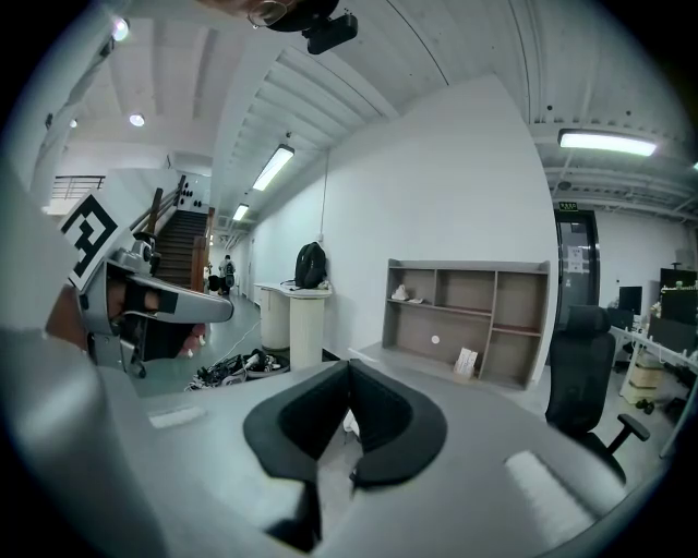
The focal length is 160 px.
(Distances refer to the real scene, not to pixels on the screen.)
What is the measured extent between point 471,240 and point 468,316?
0.438m

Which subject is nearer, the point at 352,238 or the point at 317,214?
the point at 352,238

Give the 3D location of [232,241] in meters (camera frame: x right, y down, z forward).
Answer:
(-3.506, -1.140, 4.327)

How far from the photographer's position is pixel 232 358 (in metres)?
1.204

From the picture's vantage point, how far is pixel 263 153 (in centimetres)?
186.4

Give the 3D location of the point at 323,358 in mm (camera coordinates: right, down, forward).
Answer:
(-272, 850, 1659)

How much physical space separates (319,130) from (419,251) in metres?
1.863

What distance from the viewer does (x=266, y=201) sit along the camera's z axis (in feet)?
11.298

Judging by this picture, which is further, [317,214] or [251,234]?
[251,234]

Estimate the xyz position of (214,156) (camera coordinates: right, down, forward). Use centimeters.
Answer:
(-174.1, -159.2, 147.5)

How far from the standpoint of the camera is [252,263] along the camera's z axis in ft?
13.785

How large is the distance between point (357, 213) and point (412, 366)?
1.298m

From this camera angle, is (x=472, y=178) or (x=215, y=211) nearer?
(x=472, y=178)

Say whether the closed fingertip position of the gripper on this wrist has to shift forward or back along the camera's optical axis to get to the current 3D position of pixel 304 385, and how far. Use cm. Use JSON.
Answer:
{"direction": "back", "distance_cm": 3.4}

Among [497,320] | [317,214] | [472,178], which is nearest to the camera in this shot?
[497,320]

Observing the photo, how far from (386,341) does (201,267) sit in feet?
7.457

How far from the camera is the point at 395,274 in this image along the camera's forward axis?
42.77 inches

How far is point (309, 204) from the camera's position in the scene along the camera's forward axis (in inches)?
82.32

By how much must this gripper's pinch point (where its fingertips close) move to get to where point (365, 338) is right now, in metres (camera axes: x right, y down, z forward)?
(0.152, 0.452, 1.240)

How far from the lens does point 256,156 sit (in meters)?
1.911

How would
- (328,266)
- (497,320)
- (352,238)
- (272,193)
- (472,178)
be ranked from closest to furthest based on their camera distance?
1. (497,320)
2. (472,178)
3. (352,238)
4. (328,266)
5. (272,193)

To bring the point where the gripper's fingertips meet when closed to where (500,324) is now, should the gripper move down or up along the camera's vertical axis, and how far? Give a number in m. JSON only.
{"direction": "down", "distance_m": 0.188}

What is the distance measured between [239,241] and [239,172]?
295.4 centimetres

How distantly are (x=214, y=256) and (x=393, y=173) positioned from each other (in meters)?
5.164

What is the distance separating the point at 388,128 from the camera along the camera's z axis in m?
1.195

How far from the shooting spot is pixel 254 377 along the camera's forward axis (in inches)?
42.33

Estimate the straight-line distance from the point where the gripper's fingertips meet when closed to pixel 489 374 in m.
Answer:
1.044
